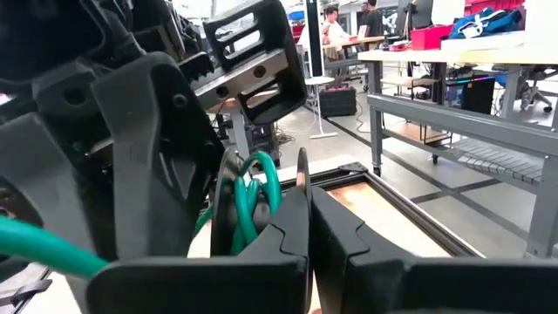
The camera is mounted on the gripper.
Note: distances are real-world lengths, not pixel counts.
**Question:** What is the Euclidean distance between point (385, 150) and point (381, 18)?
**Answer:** 291.4 cm

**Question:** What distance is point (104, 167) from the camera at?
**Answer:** 11.2 cm

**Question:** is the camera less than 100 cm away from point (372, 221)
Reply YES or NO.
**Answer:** YES

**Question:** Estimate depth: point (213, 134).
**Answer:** 12.7 cm

